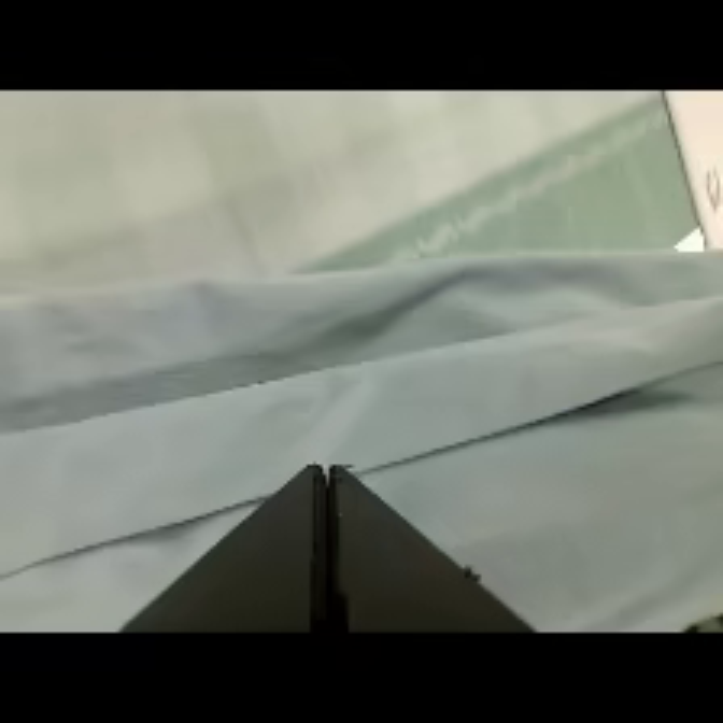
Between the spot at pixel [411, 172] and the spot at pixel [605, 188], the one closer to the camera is the spot at pixel [411, 172].
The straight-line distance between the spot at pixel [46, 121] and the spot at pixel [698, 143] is 521 mm.
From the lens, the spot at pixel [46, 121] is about 268 mm away.
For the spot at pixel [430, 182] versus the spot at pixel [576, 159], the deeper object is the spot at pixel [576, 159].
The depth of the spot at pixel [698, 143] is 608 mm.
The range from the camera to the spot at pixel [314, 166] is 346 mm.
